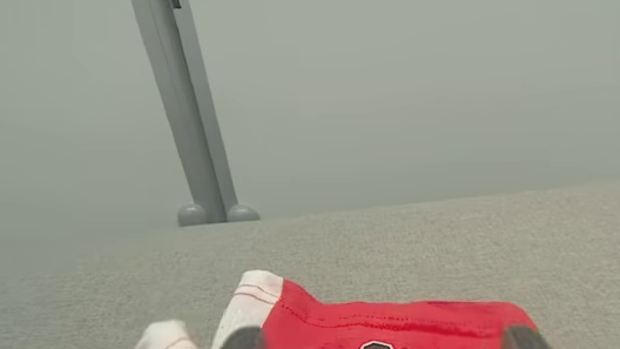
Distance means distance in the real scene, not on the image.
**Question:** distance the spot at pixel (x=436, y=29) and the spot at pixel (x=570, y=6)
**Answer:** around 141 millimetres

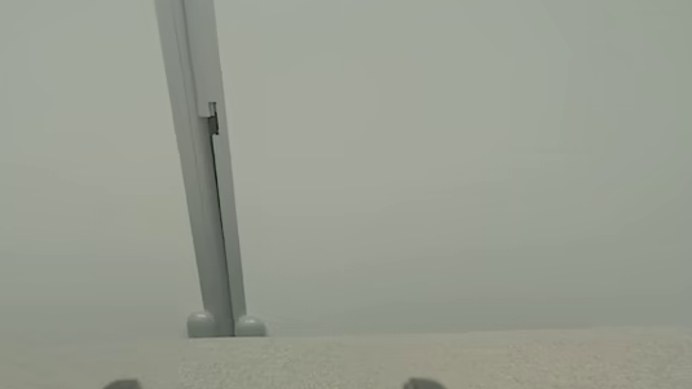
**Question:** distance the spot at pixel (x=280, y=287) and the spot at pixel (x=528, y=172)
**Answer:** around 309 millimetres

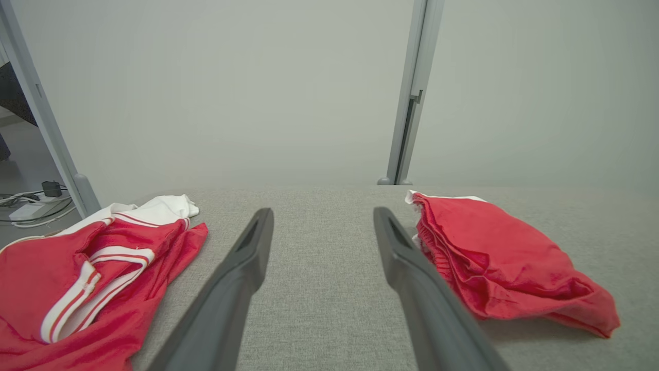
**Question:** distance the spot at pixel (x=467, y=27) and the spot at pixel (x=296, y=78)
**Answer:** around 436 millimetres

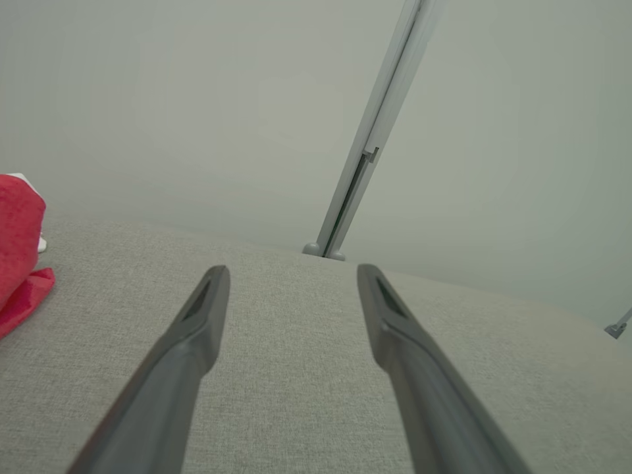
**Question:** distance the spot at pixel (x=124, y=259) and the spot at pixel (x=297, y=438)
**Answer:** around 250 millimetres

